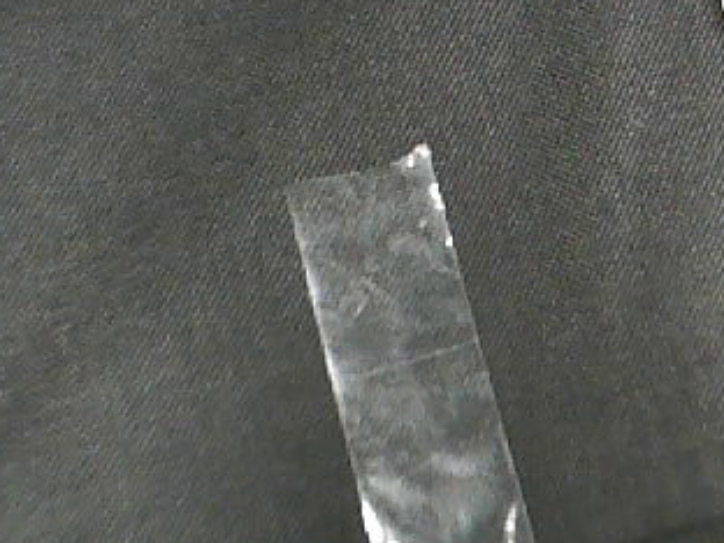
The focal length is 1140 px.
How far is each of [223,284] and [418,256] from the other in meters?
0.06

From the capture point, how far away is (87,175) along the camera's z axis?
1.149 feet

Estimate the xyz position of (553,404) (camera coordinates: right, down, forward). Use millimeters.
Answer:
(55, 38, 323)

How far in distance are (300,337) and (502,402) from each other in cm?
6.1

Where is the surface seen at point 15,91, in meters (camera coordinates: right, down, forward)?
(-0.103, -0.054, 0.358)

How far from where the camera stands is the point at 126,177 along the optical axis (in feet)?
1.15

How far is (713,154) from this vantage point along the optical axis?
0.34 meters

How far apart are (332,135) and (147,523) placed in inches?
4.90

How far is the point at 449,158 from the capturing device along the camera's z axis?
0.34 meters

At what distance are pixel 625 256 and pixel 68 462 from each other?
0.17 meters

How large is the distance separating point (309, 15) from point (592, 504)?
0.17 m

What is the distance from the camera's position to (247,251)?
34.0 centimetres

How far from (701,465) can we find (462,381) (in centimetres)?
7.2

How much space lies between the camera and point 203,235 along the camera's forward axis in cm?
34.2

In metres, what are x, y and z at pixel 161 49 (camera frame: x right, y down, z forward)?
(-0.060, -0.067, 0.358)

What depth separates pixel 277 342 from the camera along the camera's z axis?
1.093 feet

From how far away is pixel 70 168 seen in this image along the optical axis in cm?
35.1

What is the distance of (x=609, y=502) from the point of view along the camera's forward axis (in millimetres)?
315
